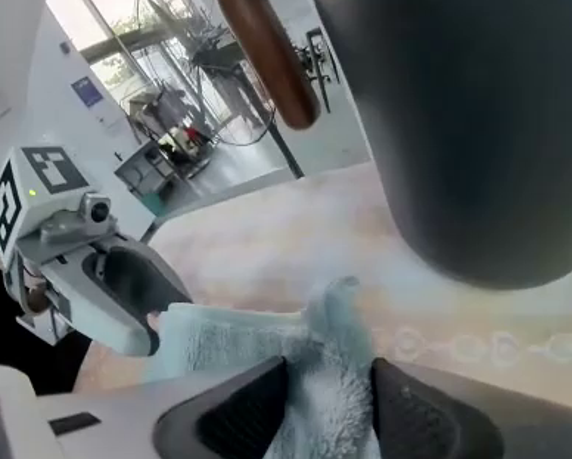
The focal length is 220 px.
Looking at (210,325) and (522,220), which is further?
(210,325)

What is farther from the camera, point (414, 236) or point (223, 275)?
point (223, 275)

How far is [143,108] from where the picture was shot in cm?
292.9

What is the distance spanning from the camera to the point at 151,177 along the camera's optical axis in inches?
125.52

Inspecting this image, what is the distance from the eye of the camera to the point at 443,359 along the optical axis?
0.083 m

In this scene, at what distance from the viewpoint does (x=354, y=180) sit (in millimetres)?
220

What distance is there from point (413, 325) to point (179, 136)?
4.020 meters

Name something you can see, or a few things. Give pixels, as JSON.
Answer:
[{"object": "dark kettle", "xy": [503, 67]}]

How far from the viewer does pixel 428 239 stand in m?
0.099

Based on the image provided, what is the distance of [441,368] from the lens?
8.1cm

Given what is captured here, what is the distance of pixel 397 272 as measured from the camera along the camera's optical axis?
0.130 m

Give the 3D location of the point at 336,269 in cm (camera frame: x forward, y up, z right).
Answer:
(15.8, -2.9, 3.7)

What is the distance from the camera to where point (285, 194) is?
27.7 centimetres

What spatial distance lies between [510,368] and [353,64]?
153 millimetres

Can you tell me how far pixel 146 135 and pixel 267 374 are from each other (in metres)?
4.056

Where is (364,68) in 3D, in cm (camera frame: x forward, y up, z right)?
(6.8, 5.9, 2.6)

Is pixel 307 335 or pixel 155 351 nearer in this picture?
pixel 307 335

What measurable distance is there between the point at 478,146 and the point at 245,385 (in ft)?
0.368
